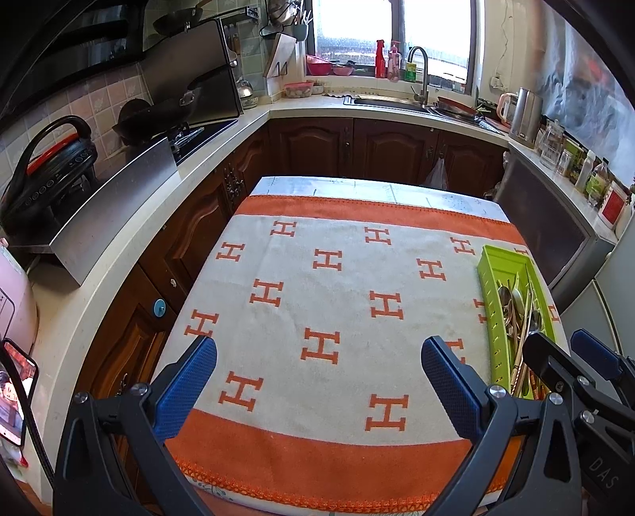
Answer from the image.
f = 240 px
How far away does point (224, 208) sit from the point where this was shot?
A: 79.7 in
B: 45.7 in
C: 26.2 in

C

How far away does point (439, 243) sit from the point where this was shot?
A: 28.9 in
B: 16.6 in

B

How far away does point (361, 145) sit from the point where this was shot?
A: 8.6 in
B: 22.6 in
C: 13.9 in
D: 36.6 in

D

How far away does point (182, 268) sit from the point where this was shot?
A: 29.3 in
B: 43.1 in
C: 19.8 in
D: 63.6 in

C

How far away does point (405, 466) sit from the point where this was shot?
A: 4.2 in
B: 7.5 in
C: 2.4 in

B

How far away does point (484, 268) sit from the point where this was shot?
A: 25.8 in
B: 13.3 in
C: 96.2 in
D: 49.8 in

B

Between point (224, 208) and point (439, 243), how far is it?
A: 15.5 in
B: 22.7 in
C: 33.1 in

B

